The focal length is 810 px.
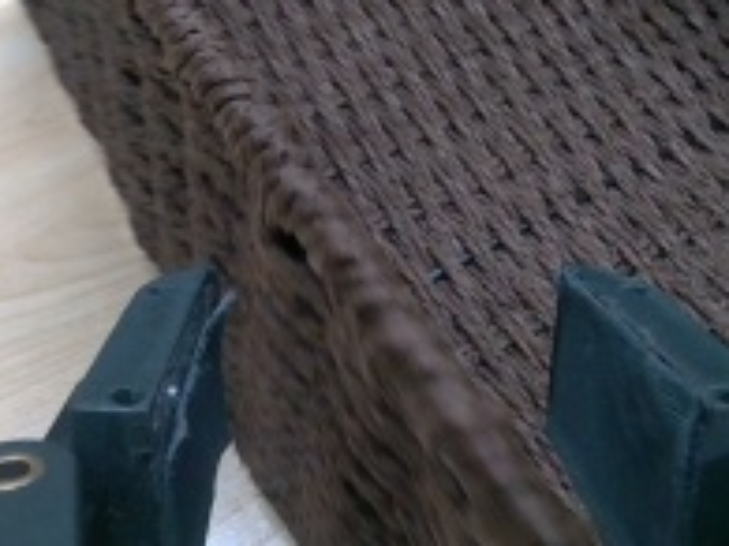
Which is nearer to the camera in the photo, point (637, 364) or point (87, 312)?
point (637, 364)

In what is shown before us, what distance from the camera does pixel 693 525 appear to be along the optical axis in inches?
3.01

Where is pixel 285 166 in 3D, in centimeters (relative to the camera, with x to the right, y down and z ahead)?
(-1.0, -1.4, 10.4)

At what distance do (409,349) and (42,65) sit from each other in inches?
9.61

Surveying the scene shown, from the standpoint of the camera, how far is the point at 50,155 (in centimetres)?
26.1

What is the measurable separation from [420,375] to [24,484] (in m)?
0.040

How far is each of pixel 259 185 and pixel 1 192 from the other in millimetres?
175

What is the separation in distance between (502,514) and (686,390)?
0.020 meters

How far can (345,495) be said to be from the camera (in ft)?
0.468

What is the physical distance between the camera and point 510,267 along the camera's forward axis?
0.238 meters

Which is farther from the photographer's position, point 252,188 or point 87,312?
point 87,312

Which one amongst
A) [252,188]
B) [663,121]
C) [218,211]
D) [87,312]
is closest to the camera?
[252,188]

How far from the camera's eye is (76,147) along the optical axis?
0.263 meters

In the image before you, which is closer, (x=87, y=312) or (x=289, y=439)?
(x=289, y=439)

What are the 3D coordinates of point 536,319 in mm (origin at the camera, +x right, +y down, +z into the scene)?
(47, 13, 229)

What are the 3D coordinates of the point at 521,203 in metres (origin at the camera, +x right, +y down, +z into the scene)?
(0.047, -0.021, 0.251)

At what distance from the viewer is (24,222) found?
0.245 metres

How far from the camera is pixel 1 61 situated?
0.282 meters

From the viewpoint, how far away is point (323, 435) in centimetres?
13.6

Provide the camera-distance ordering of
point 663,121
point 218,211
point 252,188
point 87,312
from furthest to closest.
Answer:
point 663,121
point 87,312
point 218,211
point 252,188

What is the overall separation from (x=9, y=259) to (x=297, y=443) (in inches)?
4.95

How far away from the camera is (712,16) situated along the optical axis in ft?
1.005

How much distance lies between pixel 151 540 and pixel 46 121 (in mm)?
228
